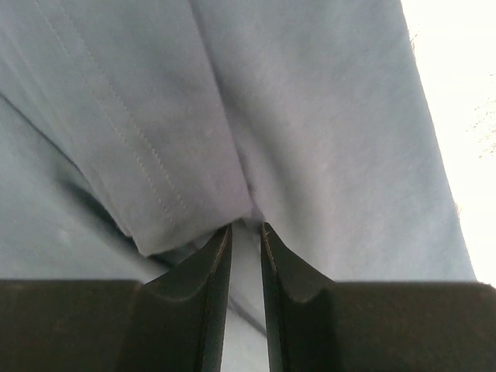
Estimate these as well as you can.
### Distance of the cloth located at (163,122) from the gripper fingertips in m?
0.063

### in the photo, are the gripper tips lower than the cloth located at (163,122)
yes

